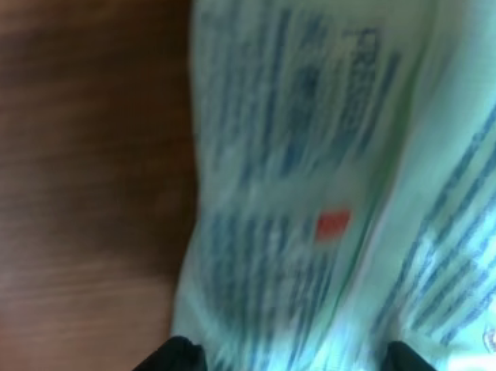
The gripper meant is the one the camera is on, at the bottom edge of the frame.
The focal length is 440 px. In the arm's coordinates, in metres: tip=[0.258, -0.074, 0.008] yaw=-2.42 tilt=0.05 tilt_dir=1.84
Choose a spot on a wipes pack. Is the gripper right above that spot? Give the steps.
Wipes pack: pixel (455, 109)
Spot straight below the gripper: (286, 336)
Offset right in the picture ≈ 0.031 m
Offset up in the picture ≈ 0.052 m
Picture right, in the arm's axes = (cos(yaw), sin(yaw)) = (cos(-2.42), sin(-2.42)) = (-0.751, -0.661)
Picture up, in the arm's axes = (-sin(yaw), cos(yaw)) = (0.661, -0.751)
Move = offset right * picture right + offset up * picture up = 0.031 * (-0.751, -0.661) + 0.052 * (0.661, -0.751) = (0.011, -0.060) m
Goal = tip + move = (0.258, -0.074) + (0.011, -0.060) = (0.269, -0.134) m
Length of the move = sqrt(0.011^2 + (-0.060)^2) = 0.061 m
Lined up (within 0.02 m)? 0.061 >= 0.02, so no
